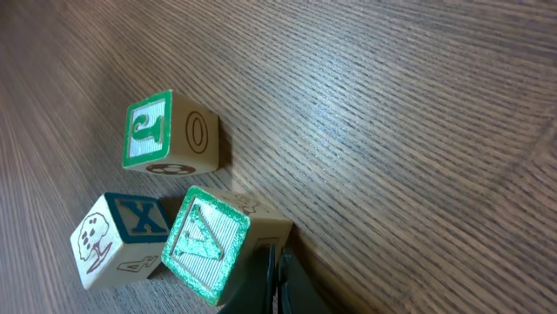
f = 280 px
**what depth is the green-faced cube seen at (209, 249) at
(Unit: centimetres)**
8.9 cm from the camera.

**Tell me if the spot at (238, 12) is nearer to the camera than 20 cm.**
Yep

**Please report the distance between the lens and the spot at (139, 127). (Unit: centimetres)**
Estimated at 12.2 cm.

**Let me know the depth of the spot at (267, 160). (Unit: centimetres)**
The depth is 12.2 cm.

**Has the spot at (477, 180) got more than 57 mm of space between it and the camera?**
Yep

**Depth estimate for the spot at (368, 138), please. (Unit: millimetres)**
Roughly 102 mm.

